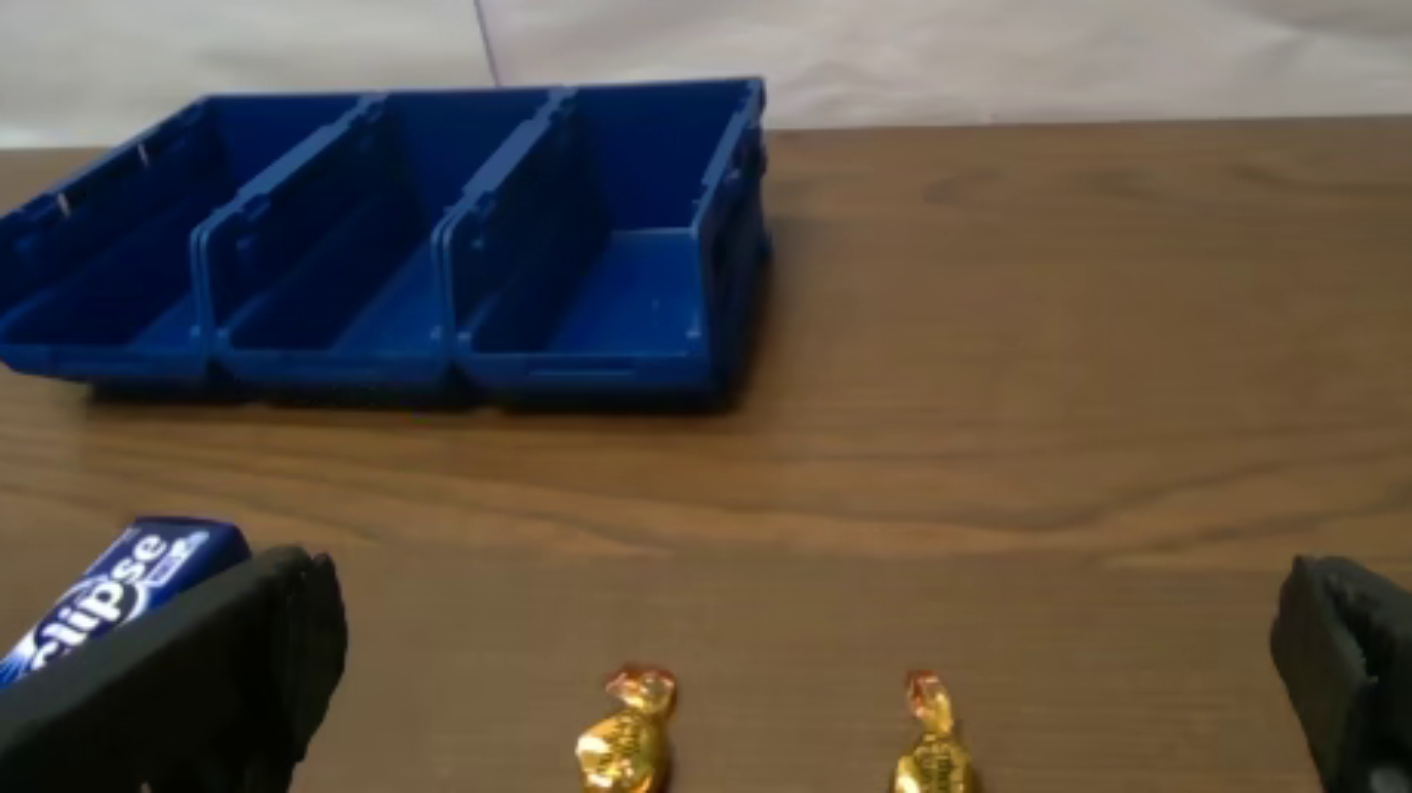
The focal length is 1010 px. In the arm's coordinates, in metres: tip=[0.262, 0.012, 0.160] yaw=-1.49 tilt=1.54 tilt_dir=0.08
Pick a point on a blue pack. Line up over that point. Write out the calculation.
Blue pack: pixel (103, 594)
Going straight down, the gripper lands: below the picture
Gap right in the picture ≈ -0.231 m
Gap up in the picture ≈ 0.132 m
Picture right, in the arm's axes = (cos(yaw), sin(yaw)) = (cos(-1.49), sin(-1.49)) = (0.081, -0.997)
Picture up, in the arm's axes = (-sin(yaw), cos(yaw)) = (0.997, 0.081)
Move = gap right × picture right + gap up × picture up = -0.231 × (0.081, -0.997) + 0.132 × (0.997, 0.081) = (0.113, 0.241) m
Target = tip + move = (0.262, 0.012) + (0.113, 0.241) = (0.375, 0.253) m
Length of the move = √(0.113² + 0.241²) = 0.266 m
Lined up before the move (within 0.02 m)? 0.266 ≥ 0.02, so no
